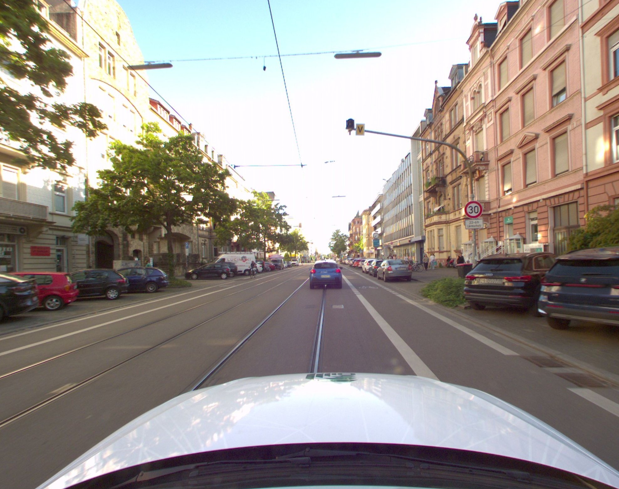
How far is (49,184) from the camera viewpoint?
66.9 ft

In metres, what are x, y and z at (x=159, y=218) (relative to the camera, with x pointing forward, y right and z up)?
(20.72, -9.80, 1.66)

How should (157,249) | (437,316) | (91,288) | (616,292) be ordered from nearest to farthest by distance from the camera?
1. (616,292)
2. (437,316)
3. (91,288)
4. (157,249)

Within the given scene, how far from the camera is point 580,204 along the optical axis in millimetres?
14317

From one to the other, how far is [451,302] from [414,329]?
3502 millimetres

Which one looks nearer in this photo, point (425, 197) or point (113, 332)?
point (113, 332)

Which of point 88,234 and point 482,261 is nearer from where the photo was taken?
point 482,261

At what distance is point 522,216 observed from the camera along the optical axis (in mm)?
18751

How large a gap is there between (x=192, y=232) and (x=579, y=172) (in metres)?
35.5

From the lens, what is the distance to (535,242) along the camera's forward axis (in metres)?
18.0

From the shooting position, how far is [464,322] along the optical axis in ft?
23.4

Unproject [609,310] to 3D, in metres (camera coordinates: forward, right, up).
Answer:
(4.62, 4.87, -1.06)

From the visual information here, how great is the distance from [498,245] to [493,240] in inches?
17.8

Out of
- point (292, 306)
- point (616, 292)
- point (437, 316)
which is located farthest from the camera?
point (292, 306)

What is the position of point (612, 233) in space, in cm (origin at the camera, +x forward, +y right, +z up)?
(1084, 1143, 41)

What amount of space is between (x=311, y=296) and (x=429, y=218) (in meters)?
25.2

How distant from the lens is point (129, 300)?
48.5 ft

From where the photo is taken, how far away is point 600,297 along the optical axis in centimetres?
475

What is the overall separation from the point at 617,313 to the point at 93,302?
17.5 metres

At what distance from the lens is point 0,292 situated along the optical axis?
9.31 meters

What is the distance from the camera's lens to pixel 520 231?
19019 millimetres

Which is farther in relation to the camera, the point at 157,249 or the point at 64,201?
the point at 157,249

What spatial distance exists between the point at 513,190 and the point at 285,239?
33.9m
